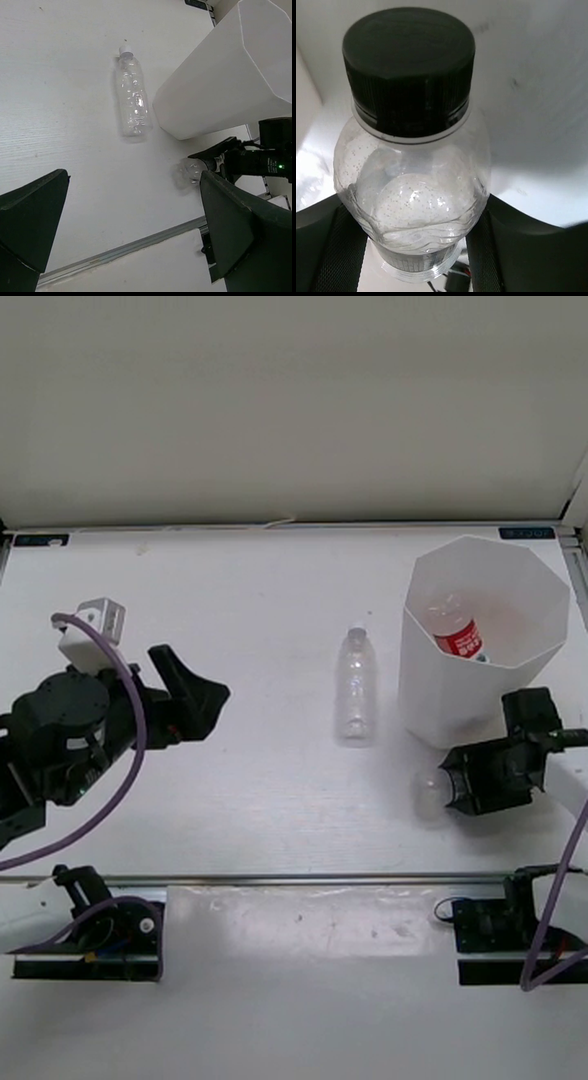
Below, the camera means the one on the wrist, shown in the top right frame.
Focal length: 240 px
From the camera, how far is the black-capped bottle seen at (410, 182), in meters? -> 0.077 m
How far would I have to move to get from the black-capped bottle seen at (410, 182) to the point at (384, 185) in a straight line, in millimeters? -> 9 mm
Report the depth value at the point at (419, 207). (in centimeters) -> 7.7 cm
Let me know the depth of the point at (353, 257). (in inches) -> 4.0 in
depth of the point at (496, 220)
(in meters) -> 0.077 m
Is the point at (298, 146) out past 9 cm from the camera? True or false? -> True
